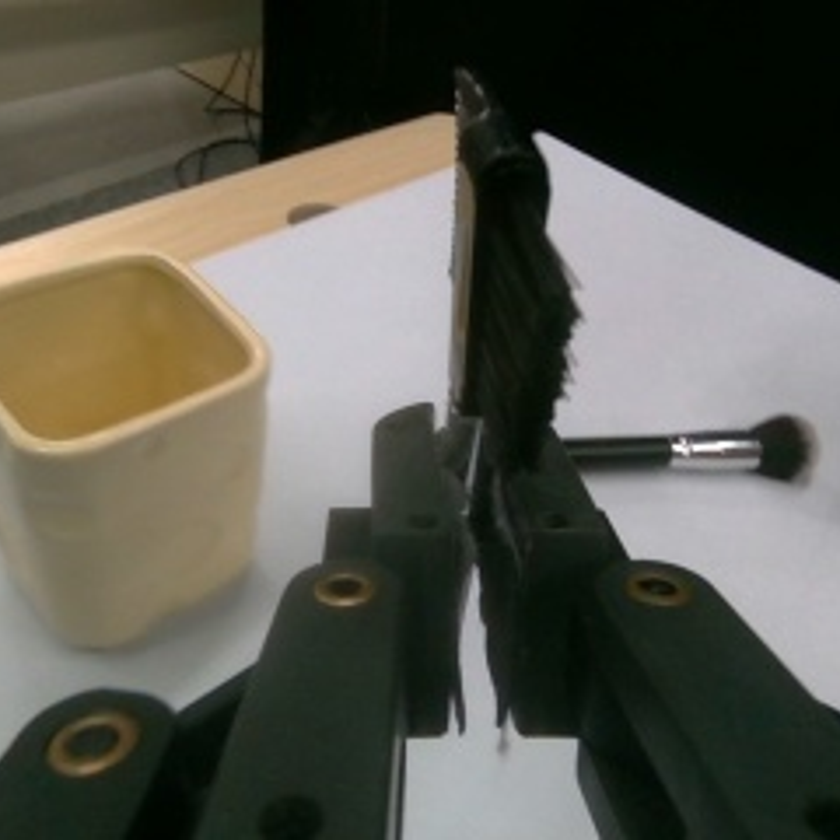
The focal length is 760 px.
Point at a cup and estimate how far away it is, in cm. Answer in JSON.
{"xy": [106, 435], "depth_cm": 19.9}
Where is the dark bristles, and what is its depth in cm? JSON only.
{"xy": [509, 299], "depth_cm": 8.0}
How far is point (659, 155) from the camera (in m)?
1.128
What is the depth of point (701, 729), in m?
0.055
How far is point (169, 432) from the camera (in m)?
0.211
